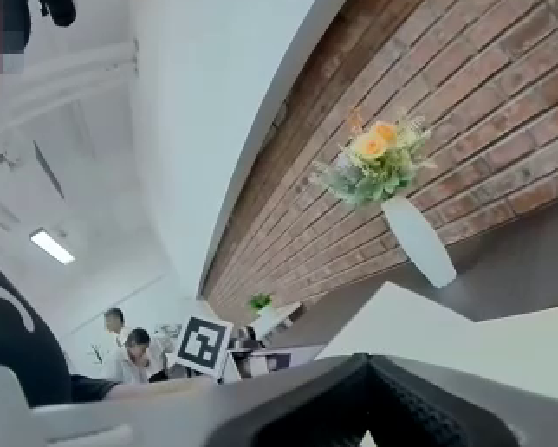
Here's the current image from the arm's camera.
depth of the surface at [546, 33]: 243 millimeters
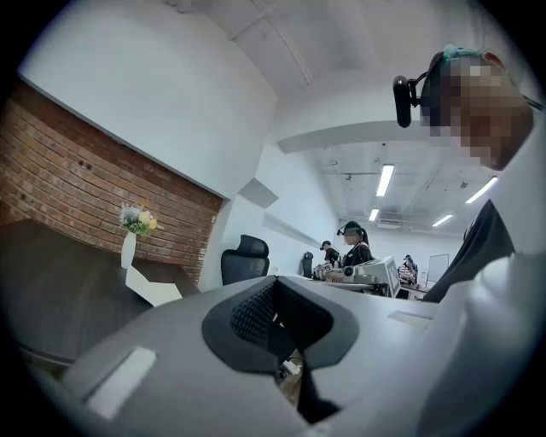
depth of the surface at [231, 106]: 941 millimeters
